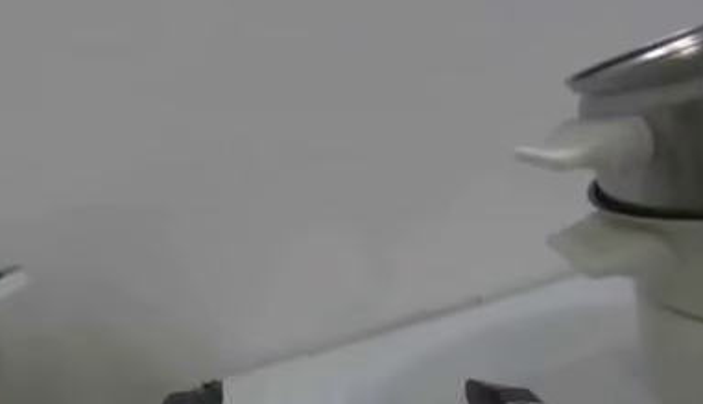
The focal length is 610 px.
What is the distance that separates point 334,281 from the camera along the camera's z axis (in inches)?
27.23

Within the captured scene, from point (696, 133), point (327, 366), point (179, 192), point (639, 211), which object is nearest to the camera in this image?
point (696, 133)

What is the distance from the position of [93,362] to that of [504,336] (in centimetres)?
49.2

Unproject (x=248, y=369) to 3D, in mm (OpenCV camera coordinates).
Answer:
(-125, 203, 713)

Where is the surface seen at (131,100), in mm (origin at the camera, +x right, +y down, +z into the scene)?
(-246, -113, 673)

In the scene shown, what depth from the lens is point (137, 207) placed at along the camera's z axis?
69.0cm

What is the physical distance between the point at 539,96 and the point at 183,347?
19.38 inches

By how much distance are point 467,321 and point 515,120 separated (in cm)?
21.7

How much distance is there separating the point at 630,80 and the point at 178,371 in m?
0.603

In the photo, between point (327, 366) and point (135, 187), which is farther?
point (135, 187)

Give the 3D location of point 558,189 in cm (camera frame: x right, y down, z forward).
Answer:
(22.0, -1.3, 66.5)

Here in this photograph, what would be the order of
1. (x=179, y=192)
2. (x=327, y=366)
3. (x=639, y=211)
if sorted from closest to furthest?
(x=639, y=211), (x=327, y=366), (x=179, y=192)

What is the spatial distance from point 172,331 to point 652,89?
0.588 metres

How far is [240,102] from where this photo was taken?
667 mm

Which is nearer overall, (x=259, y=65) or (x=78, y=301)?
(x=259, y=65)

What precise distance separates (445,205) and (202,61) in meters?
0.308

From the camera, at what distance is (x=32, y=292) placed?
71.2 centimetres

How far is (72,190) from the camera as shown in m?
0.691

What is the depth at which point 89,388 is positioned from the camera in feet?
2.378

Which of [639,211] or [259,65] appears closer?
[639,211]

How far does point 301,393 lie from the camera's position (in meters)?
0.588

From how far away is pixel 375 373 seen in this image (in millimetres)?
587

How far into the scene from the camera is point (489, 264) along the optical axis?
26.83 inches
